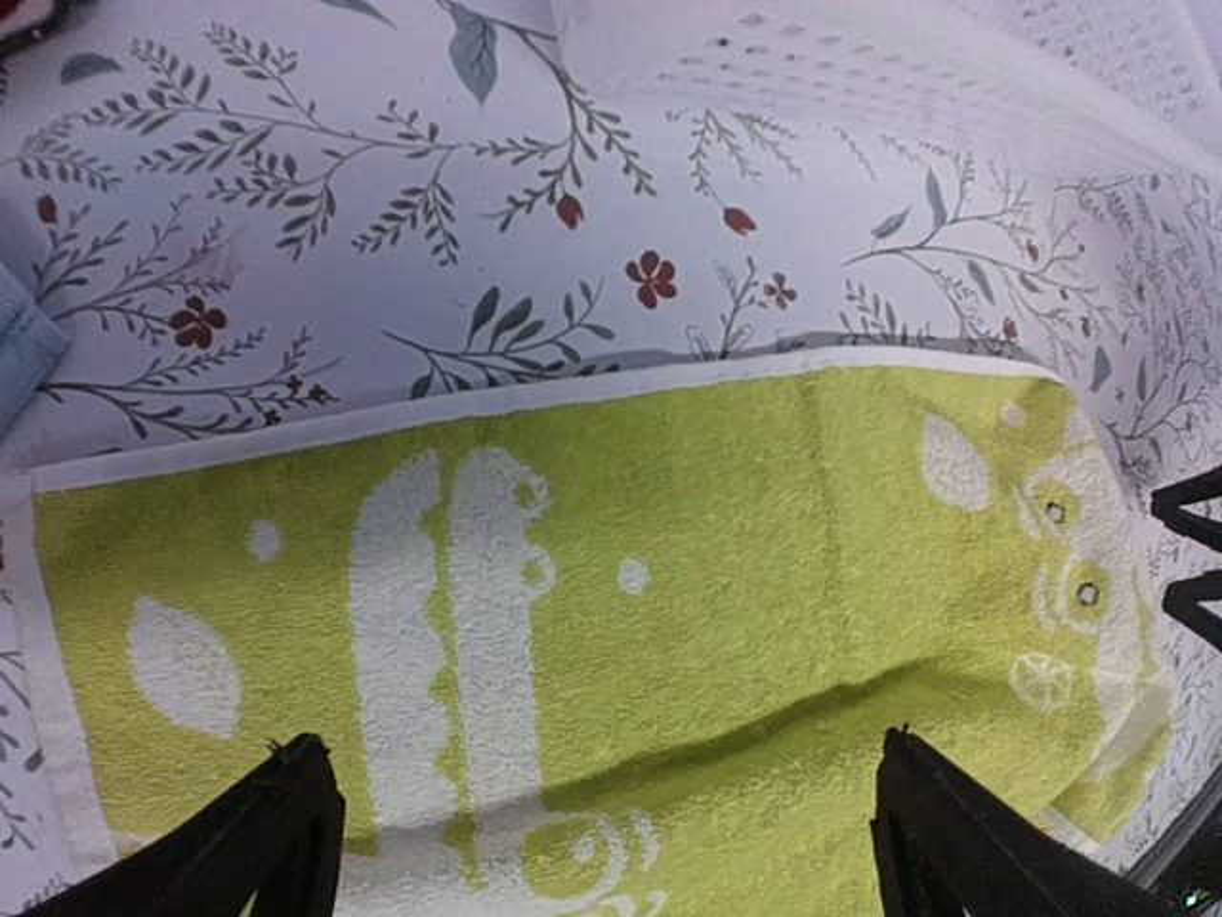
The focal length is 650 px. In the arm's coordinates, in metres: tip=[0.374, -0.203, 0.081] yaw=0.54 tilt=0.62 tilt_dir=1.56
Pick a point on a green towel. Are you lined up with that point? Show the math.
Green towel: pixel (600, 631)
Going straight down, the gripper lands at: (506, 665)
Offset right in the picture ~ 0.026 m
Offset up in the picture ~ 0.008 m
Picture right, in the arm's axes = (cos(yaw), sin(yaw)) = (cos(0.54), sin(0.54)) = (0.858, 0.514)
Picture up, in the arm's axes = (-sin(yaw), cos(yaw)) = (-0.514, 0.858)
Move = offset right * picture right + offset up * picture up = 0.026 * (0.858, 0.514) + 0.008 * (-0.514, 0.858) = (0.018, 0.020) m
Target = tip + move = (0.374, -0.203) + (0.018, 0.020) = (0.392, -0.183) m
Length of the move = sqrt(0.018**2 + 0.020**2) = 0.027 m
Lined up (within 0.02 m)? 0.027 >= 0.02, so no
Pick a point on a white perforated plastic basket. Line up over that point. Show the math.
White perforated plastic basket: pixel (1058, 86)
Going straight down, the gripper lands at: (506, 665)
Offset right in the picture ~ 0.105 m
Offset up in the picture ~ 0.140 m
Picture right, in the arm's axes = (cos(yaw), sin(yaw)) = (cos(0.54), sin(0.54)) = (0.858, 0.514)
Picture up, in the arm's axes = (-sin(yaw), cos(yaw)) = (-0.514, 0.858)
Move = offset right * picture right + offset up * picture up = 0.105 * (0.858, 0.514) + 0.140 * (-0.514, 0.858) = (0.018, 0.174) m
Target = tip + move = (0.374, -0.203) + (0.018, 0.174) = (0.392, -0.029) m
Length of the move = sqrt(0.018**2 + 0.174**2) = 0.175 m
Lined up to begin with (within 0.02 m)? 0.175 >= 0.02, so no
